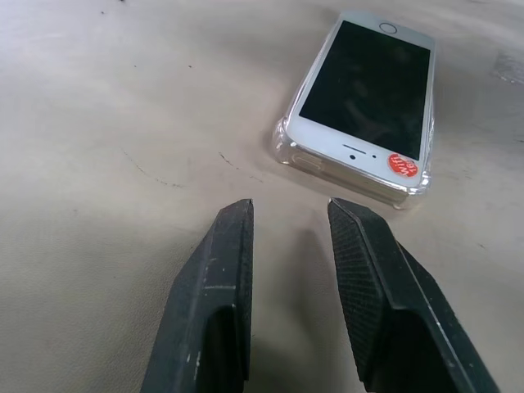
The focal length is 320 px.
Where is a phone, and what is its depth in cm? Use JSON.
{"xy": [365, 92], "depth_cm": 14.0}
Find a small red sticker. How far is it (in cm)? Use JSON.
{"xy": [399, 164], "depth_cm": 11.9}
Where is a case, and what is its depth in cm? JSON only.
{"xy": [289, 146], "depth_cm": 11.7}
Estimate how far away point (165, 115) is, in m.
0.128
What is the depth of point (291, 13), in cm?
18.7
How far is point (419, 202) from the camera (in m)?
0.125
